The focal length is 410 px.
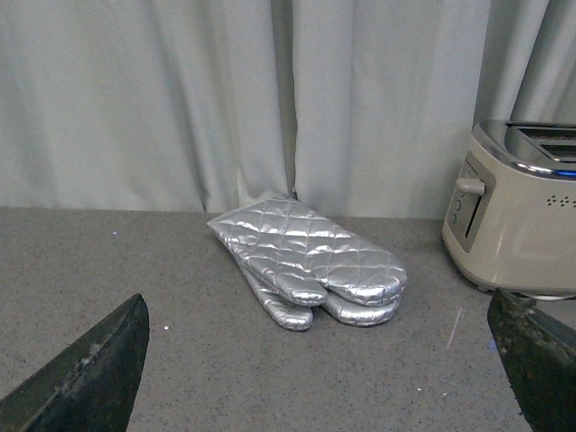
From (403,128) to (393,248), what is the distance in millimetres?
181

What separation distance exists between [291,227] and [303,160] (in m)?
0.105

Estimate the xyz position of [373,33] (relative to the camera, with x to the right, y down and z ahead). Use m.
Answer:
(0.113, -0.243, 0.551)

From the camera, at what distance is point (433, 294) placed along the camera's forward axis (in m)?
0.534

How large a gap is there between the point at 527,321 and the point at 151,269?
0.523m

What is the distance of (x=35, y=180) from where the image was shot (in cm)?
65.4

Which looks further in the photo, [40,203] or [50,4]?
[40,203]

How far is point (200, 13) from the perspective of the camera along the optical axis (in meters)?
0.540

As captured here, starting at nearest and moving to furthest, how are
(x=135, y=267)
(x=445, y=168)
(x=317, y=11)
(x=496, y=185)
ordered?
1. (x=496, y=185)
2. (x=317, y=11)
3. (x=135, y=267)
4. (x=445, y=168)

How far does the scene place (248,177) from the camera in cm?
65.3

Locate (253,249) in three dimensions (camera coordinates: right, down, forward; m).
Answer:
(-0.046, 0.045, 0.542)

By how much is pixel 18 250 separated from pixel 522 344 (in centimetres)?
65.2

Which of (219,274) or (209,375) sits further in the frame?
(219,274)

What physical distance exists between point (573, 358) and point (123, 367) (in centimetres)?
8.6

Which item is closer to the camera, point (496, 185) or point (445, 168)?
point (496, 185)

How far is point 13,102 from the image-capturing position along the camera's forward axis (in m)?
0.590

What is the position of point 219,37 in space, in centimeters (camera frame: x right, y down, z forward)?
(-9.3, -23.9, 54.9)

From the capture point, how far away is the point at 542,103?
59.6 centimetres

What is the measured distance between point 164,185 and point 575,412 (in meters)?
0.645

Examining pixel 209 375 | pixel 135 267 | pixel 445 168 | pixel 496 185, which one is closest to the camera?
pixel 209 375

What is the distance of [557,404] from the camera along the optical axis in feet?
0.256

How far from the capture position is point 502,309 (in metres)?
0.094

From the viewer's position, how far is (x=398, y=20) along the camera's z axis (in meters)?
0.540
